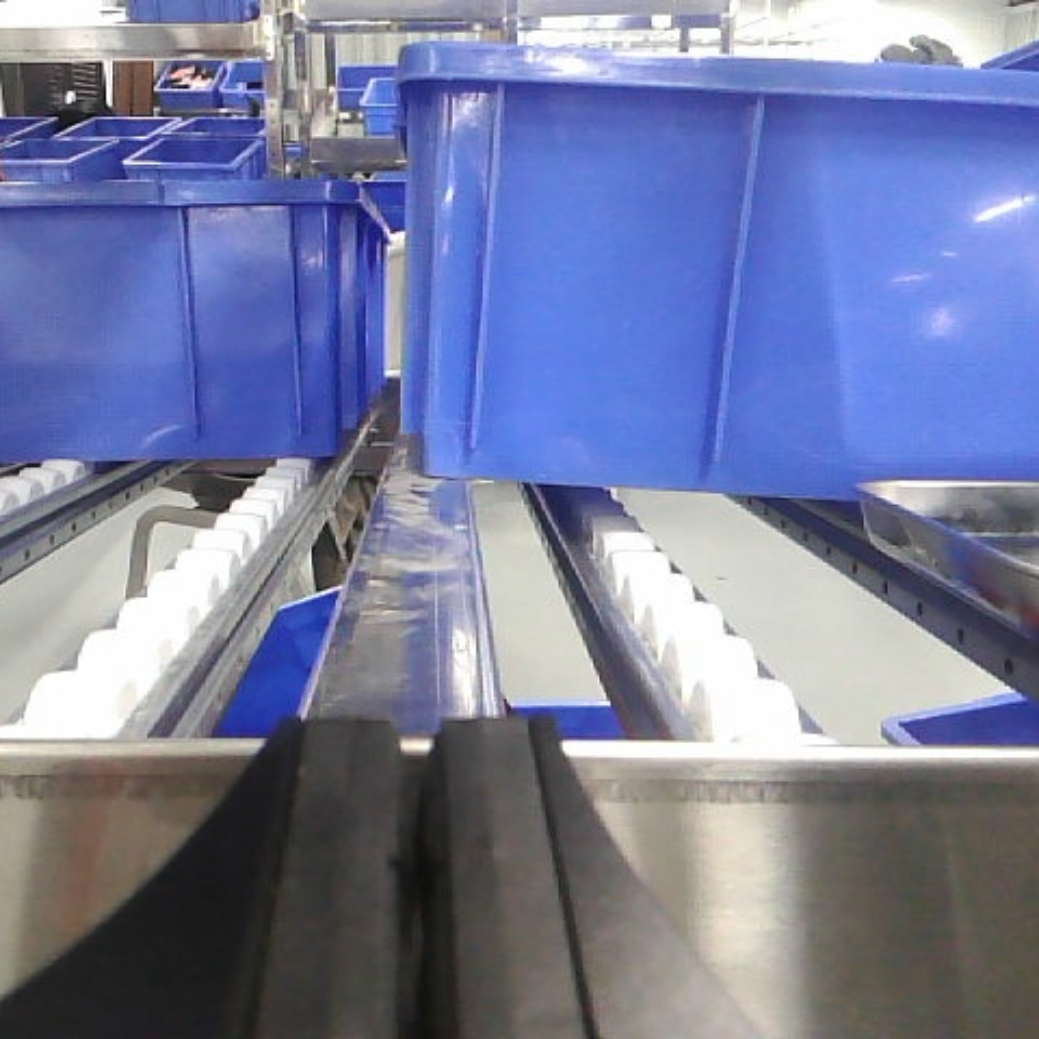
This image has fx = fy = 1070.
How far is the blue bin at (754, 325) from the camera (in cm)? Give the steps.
Actual span ≈ 17.4 cm
Edges: (747, 492), (767, 61)
Apparent span = √((767 − 747)² + (492 − 61)²) = 431 px
Distance = focal length × actual span ÷ apparent span = 1070 × 17.4 ÷ 431 = 43.2 cm
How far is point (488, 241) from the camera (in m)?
0.43
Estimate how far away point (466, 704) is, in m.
0.25
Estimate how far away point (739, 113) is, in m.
0.42
